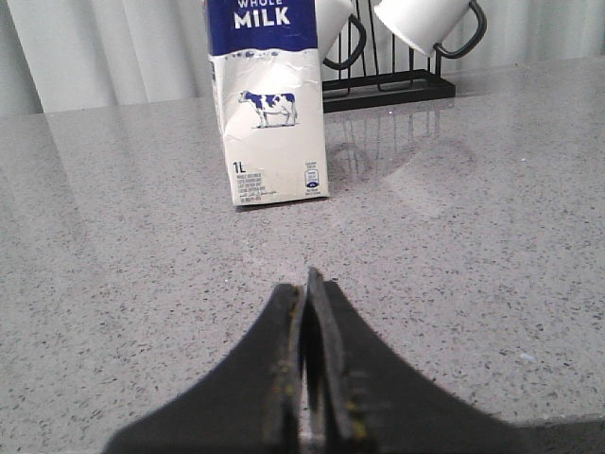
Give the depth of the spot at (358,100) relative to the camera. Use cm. 58.4 cm
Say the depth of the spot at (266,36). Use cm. 30.3 cm
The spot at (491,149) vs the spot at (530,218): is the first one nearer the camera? no
